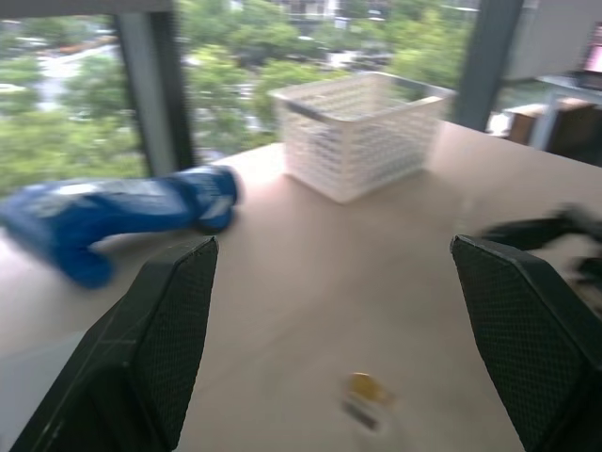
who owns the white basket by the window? Can't tell who owns it from the photo.
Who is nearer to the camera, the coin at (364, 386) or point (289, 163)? the coin at (364, 386)
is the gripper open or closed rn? It's open, with a wide gap between the two black fingers.
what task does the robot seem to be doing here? Can't tell for sure, but it may be moving in to pick up something from the table, as the gripper is empty.
